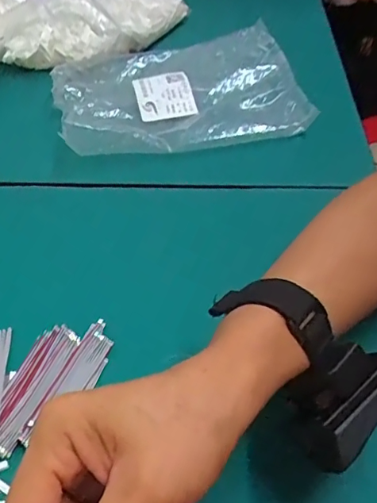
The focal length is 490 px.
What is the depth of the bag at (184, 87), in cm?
52.1
